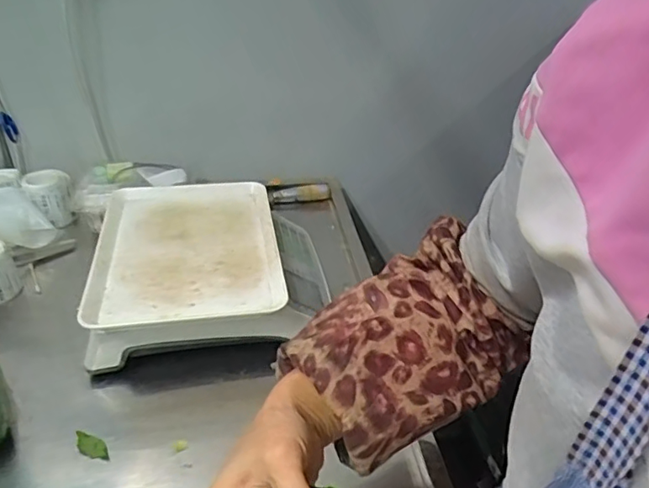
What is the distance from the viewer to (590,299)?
22.2 centimetres

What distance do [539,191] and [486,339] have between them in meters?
0.180

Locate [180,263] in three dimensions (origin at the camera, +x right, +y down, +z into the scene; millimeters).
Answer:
(-168, 23, 635)

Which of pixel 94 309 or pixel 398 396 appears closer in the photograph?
pixel 398 396

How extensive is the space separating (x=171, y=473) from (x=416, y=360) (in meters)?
0.272

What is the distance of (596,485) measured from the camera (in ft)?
0.680

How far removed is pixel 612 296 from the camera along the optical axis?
0.205 meters

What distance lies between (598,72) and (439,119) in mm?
815

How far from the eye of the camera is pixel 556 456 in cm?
22.8

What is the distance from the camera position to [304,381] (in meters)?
0.376

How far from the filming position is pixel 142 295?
0.583m

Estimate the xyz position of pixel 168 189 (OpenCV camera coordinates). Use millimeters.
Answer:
(-218, -76, 762)

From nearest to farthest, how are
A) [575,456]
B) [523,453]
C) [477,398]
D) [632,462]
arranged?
[632,462] → [575,456] → [523,453] → [477,398]

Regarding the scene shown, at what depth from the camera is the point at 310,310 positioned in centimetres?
63.4

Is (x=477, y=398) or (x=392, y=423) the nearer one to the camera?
(x=392, y=423)

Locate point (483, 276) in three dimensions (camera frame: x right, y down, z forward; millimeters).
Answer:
(113, 23, 386)

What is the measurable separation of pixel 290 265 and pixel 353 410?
0.347 meters

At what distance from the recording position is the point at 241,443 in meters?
0.326

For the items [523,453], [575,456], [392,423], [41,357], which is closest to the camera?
[575,456]

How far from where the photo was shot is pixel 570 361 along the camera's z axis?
23.5cm

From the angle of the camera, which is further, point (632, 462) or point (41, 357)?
point (41, 357)

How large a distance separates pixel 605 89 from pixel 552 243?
0.223 feet

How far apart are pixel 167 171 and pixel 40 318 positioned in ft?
0.908
